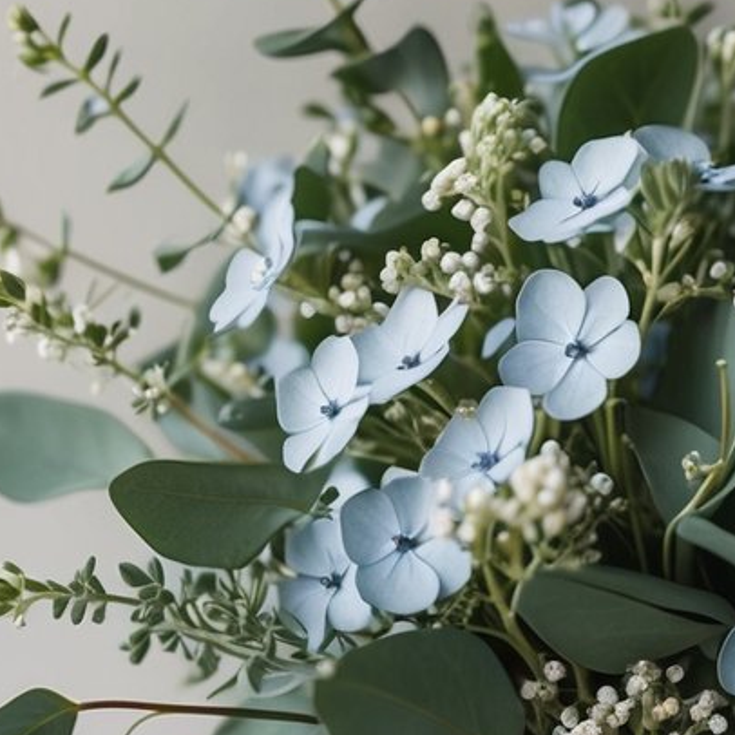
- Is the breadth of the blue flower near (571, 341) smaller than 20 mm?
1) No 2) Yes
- 1
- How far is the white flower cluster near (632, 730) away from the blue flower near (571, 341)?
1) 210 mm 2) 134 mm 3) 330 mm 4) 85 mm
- 2
